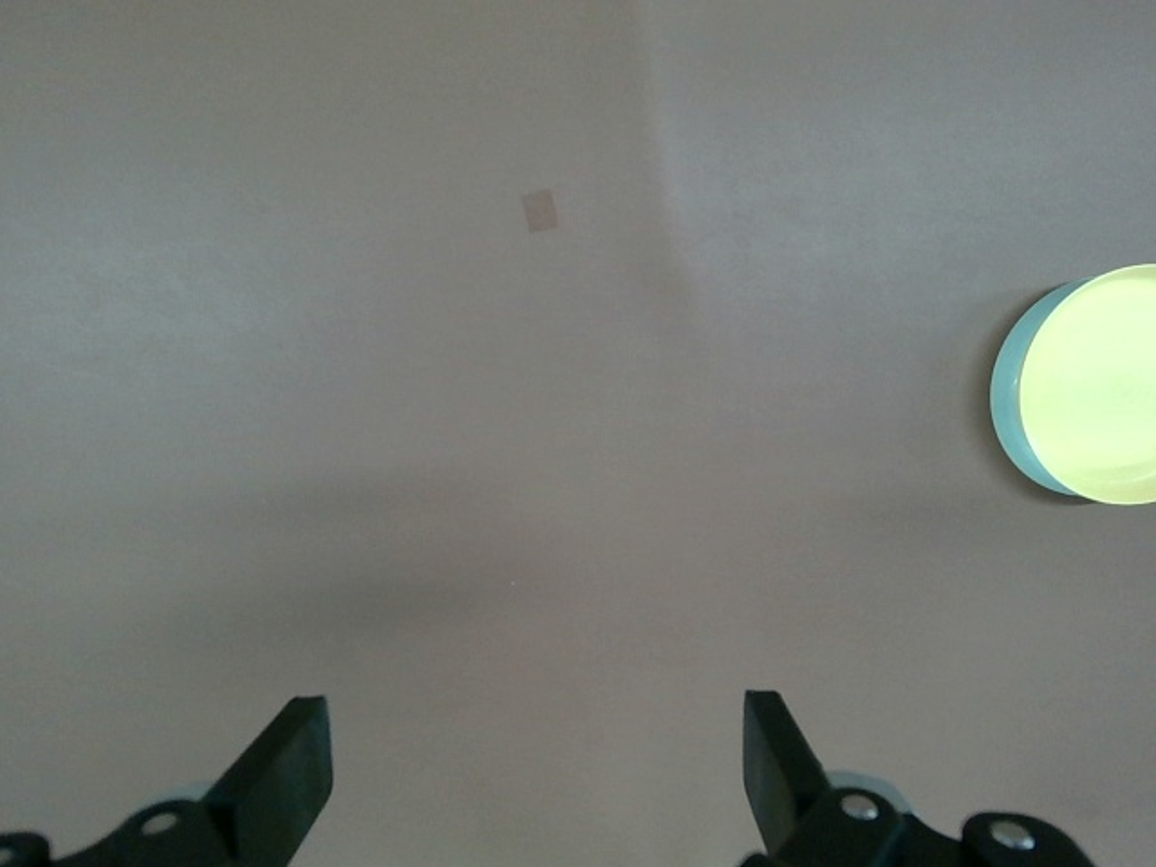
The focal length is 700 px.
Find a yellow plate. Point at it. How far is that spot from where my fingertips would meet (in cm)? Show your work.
Where the fingertips would meet: pixel (539, 706), depth: about 16.4 cm
Yellow plate: pixel (1093, 383), depth: about 54.8 cm
Forward = object depth - fingertip depth = 54.8 - 16.4 = 38.4 cm
Right of the fingertips: about 41.3 cm
Down from the fingertips: about -10.8 cm
Total distance = sqrt(forward^2 + right^2 + down^2) = sqrt(38.4^2 + 41.3^2 + (-10.8)^2) = 57.4 cm
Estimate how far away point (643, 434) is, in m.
0.576
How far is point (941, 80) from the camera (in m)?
0.534
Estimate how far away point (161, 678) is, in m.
0.612
